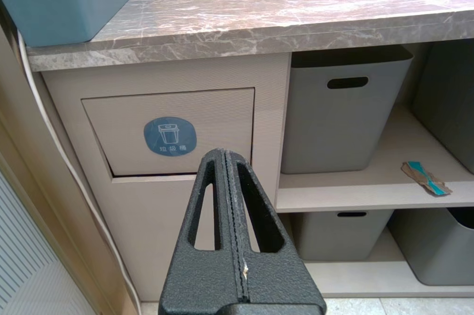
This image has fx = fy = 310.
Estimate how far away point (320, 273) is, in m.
1.02
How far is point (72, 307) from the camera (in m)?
0.75
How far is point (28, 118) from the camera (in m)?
0.50
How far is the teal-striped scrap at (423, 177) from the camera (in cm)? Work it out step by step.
Actual span ≈ 12.4 cm
Edges: (405, 161), (445, 195)
Span in pixels = √((445 − 405)² + (195 − 161)²) = 52 px
Distance from the camera = focal length × actual span / span in pixels = 310 × 12.4 / 52 = 73.9 cm
